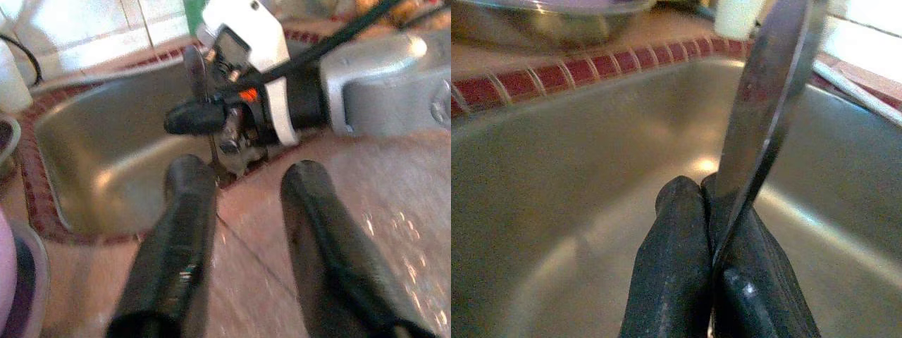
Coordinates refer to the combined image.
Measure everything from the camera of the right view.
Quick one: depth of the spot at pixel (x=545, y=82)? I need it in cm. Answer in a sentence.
The distance between the lens and the spot at pixel (x=545, y=82) is 16.0 centimeters.
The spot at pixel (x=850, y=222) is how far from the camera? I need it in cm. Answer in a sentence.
Along the camera's viewing axis, the spot at pixel (x=850, y=222) is 28.1 centimeters out.
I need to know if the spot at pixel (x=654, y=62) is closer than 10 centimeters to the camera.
no
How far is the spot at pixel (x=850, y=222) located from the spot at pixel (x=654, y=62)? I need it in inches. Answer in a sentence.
The actual distance between the spot at pixel (x=850, y=222) and the spot at pixel (x=654, y=62) is close to 9.6 inches.
